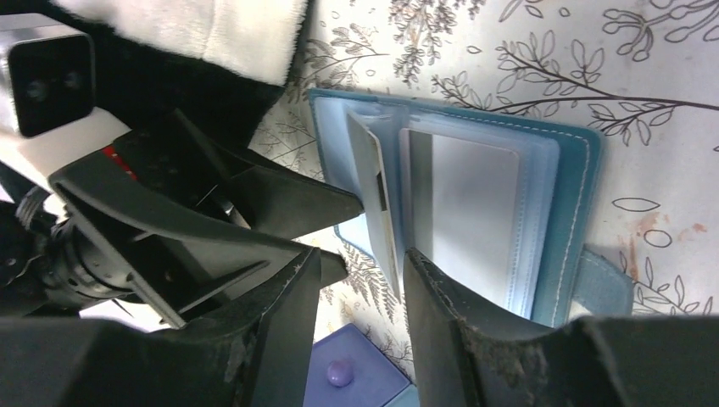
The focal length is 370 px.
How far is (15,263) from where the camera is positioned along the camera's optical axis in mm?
188

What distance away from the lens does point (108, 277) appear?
19.8cm

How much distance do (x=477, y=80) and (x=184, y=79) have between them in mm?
151

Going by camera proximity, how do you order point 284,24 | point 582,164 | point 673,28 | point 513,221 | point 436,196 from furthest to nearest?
point 284,24 → point 436,196 → point 513,221 → point 582,164 → point 673,28

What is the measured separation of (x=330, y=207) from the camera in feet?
0.709

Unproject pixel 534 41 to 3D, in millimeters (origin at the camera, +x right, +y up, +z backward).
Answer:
(53, 52, -113)

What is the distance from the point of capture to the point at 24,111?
0.494ft

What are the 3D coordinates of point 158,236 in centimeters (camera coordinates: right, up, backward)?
(-9.4, -1.3, -16.7)

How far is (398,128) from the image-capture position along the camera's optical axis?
0.536ft

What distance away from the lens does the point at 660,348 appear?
31 millimetres

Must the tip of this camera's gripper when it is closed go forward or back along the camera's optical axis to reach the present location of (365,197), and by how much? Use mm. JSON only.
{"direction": "forward", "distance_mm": 55}

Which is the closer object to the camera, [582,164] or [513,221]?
[582,164]

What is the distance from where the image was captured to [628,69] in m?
0.096

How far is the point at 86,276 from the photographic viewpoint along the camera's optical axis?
0.198 m

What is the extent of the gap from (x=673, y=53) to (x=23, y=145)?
22.9 cm

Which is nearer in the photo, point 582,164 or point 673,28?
point 673,28

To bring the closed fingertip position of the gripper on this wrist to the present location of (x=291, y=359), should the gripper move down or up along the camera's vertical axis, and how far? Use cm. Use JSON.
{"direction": "down", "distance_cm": 1.8}

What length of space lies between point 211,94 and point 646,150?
0.651 feet

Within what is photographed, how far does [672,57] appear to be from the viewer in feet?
0.291

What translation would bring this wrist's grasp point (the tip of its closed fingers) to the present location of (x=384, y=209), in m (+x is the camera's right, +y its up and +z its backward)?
(0.012, 0.018, -0.036)

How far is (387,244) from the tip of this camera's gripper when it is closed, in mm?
48

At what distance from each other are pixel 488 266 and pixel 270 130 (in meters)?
0.220

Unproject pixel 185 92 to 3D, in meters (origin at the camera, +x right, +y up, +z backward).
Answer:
(-0.097, 0.063, -0.198)

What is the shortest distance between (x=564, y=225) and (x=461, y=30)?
7.8 cm

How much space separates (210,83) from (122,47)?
0.139 ft

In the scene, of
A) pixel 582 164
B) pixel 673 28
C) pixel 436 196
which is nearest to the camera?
pixel 673 28

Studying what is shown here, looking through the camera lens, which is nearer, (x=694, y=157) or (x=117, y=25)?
(x=694, y=157)
